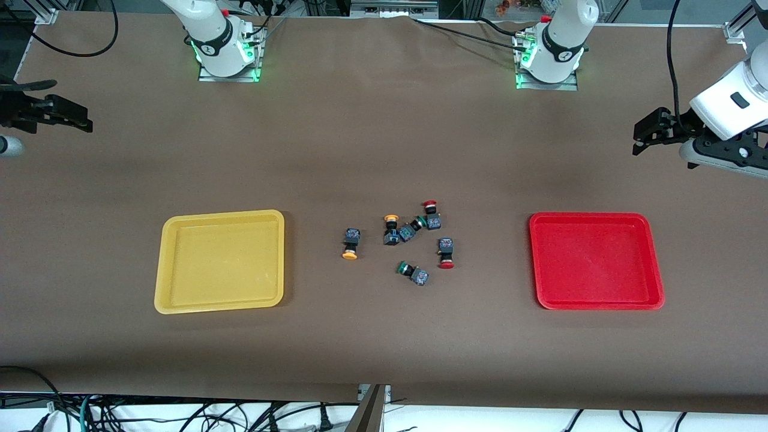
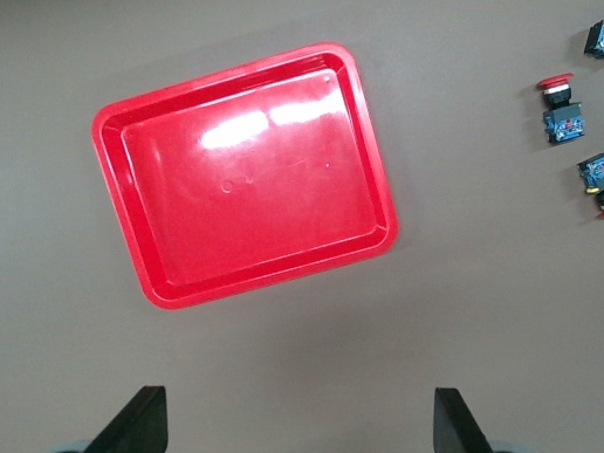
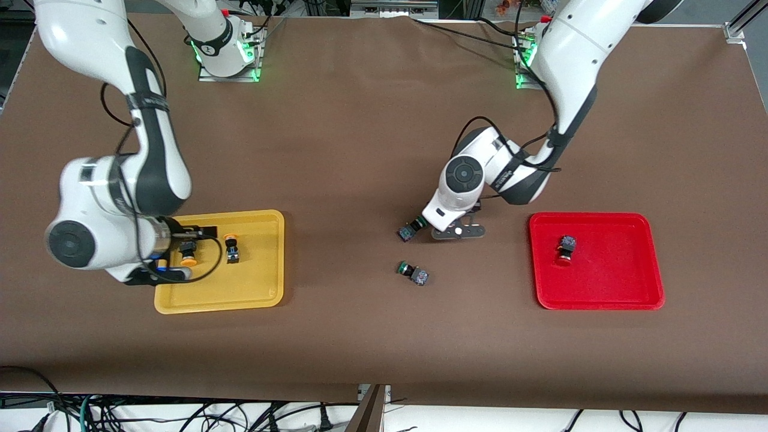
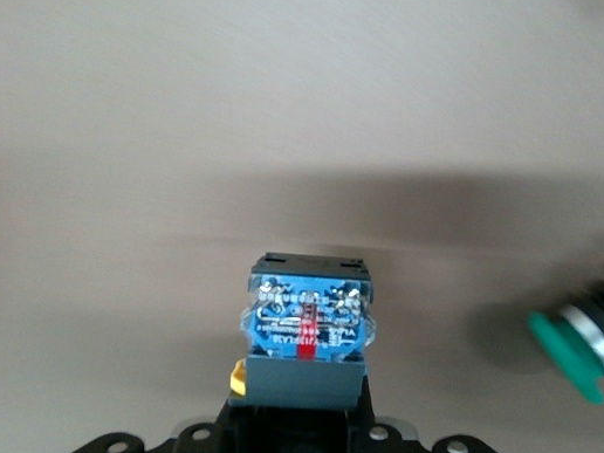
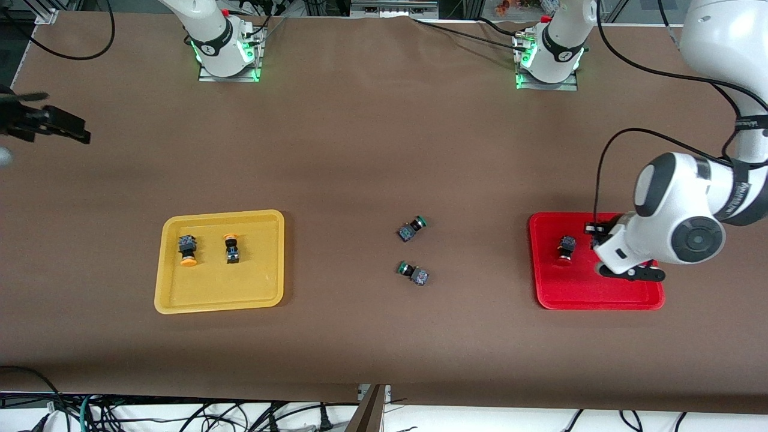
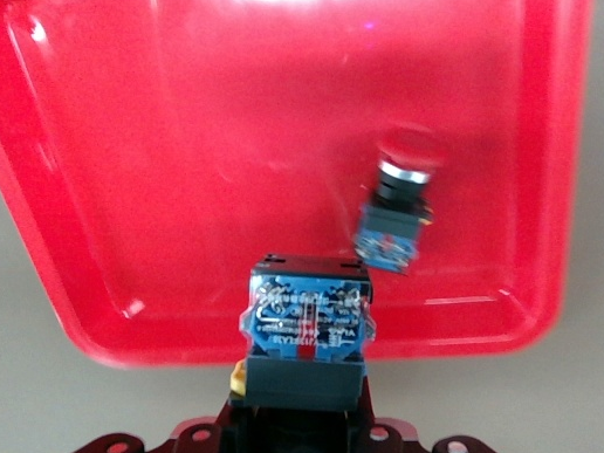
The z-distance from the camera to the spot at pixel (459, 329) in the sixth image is 28.6cm.
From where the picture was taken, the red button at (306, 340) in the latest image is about 12.3cm away.
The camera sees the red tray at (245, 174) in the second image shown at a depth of 58.3cm.
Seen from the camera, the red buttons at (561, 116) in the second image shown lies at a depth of 52.3cm.
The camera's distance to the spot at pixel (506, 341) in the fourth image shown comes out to 18.4cm.
